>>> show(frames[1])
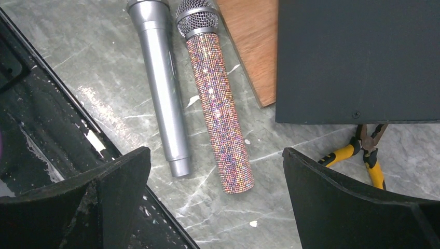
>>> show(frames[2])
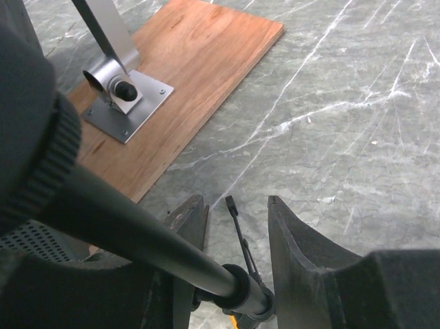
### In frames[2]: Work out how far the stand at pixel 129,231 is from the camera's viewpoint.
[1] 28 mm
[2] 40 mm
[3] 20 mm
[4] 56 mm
4

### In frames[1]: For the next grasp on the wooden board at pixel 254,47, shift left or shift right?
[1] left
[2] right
2

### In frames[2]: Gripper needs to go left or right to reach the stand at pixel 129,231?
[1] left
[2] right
1

